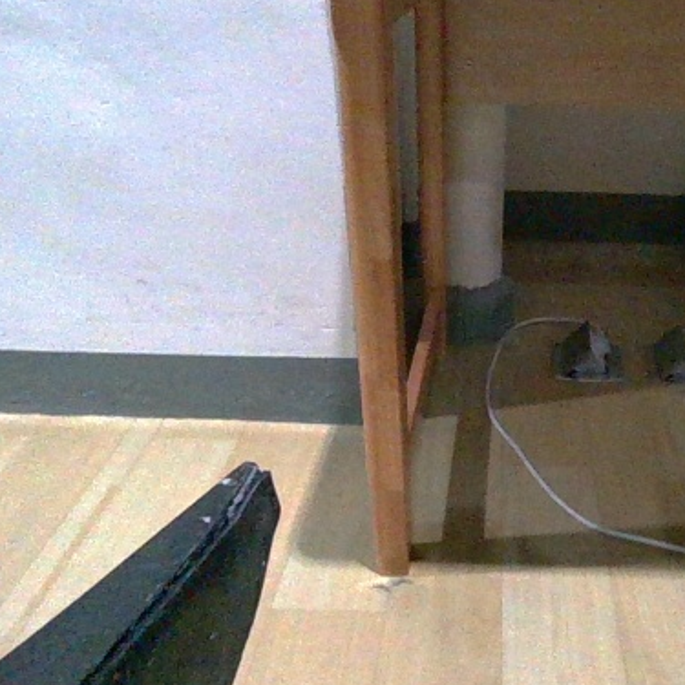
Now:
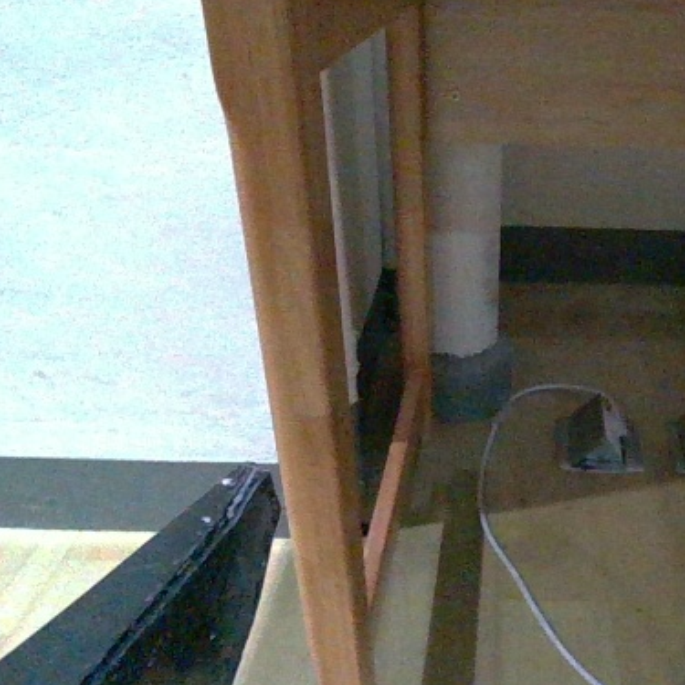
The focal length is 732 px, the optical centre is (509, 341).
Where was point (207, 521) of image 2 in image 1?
on the gripper
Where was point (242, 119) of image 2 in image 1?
moved
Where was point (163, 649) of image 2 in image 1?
on the gripper
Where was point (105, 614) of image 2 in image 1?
on the gripper
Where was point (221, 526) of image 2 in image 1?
on the gripper
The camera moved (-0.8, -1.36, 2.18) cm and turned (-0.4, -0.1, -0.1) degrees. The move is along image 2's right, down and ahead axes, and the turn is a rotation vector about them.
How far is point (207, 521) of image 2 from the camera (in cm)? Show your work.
Match in image 1: it moves with the camera, so can't triangulate
Depth by eye ≈ 8.5 cm
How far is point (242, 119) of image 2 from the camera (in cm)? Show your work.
Match in image 1: it moved, so can't triangulate
Depth by eye ≈ 30.0 cm
